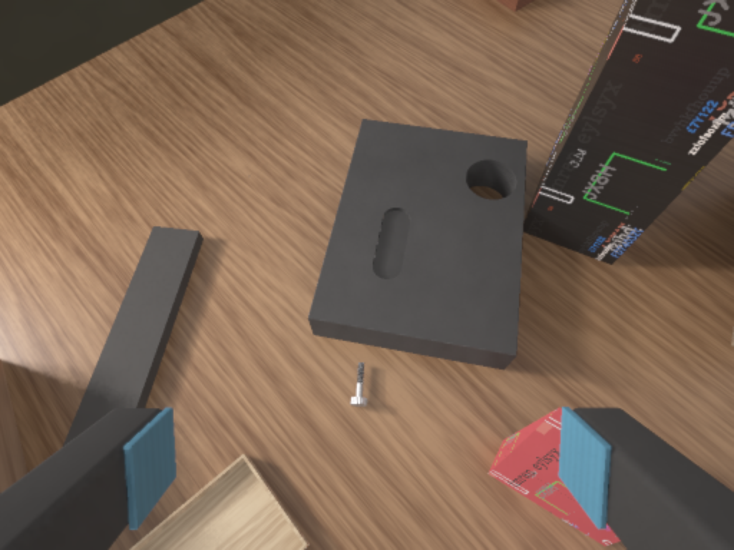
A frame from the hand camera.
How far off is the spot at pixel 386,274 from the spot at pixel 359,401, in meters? 0.077
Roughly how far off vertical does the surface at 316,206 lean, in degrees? 90
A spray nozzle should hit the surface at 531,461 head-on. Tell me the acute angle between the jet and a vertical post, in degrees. 77
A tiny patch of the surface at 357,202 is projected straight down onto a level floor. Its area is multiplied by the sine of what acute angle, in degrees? 90
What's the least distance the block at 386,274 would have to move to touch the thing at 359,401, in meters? 0.013
